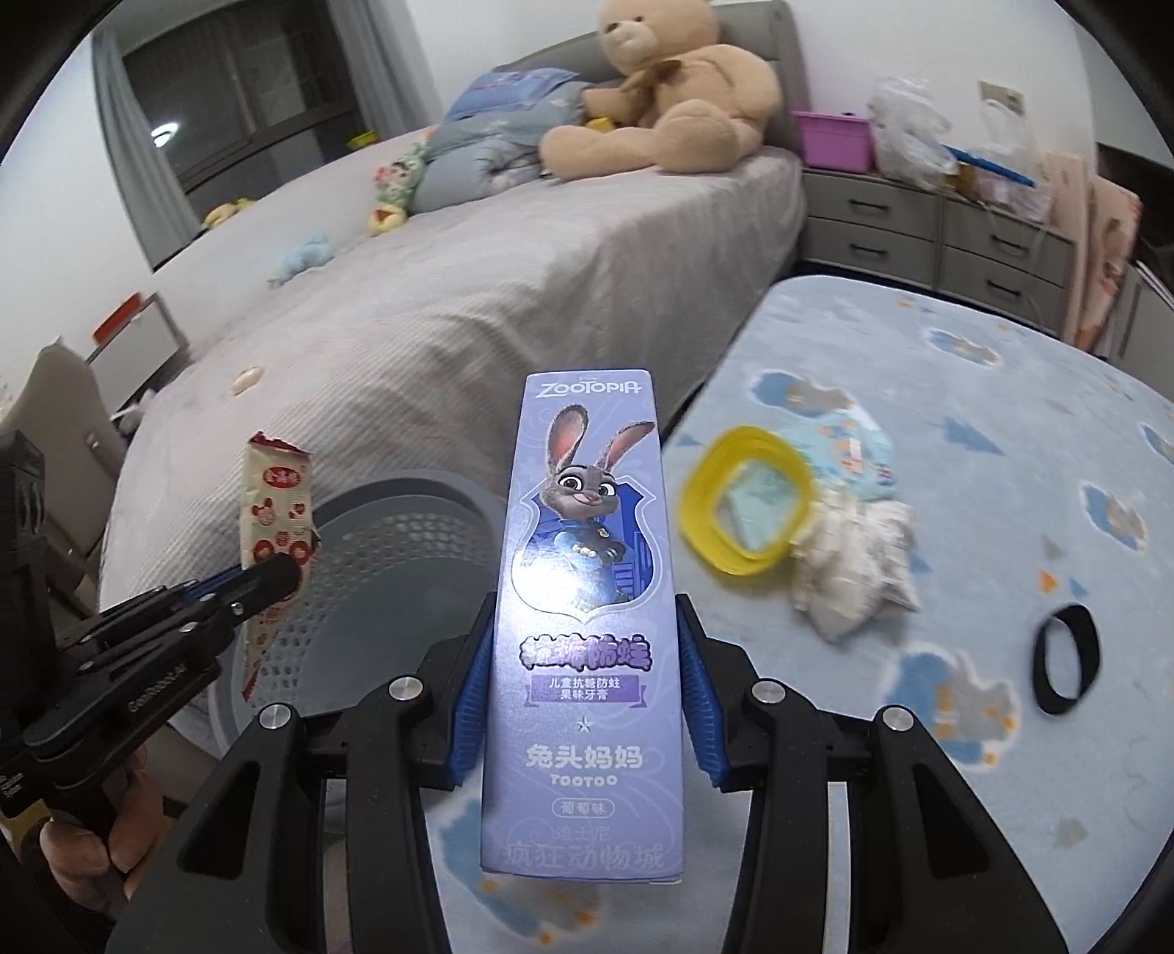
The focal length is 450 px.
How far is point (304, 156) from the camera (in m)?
1.805
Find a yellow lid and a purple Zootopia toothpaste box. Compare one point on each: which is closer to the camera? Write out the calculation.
Yellow lid: at (743, 445), depth ≈ 23.7 cm
Purple Zootopia toothpaste box: at (580, 800), depth ≈ 7.9 cm
Depths: 7.9 < 23.7
Closer to the camera: purple Zootopia toothpaste box
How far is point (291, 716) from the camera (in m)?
0.062
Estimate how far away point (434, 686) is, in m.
0.081
